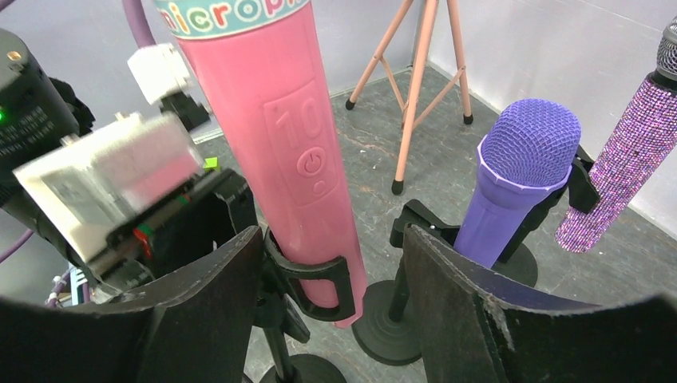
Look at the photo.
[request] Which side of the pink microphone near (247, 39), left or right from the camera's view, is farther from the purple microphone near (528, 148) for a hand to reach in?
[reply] left
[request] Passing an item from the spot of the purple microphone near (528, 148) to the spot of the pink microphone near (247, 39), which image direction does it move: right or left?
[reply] left
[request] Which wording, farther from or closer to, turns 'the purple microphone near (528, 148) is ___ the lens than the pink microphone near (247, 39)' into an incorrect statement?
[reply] closer to
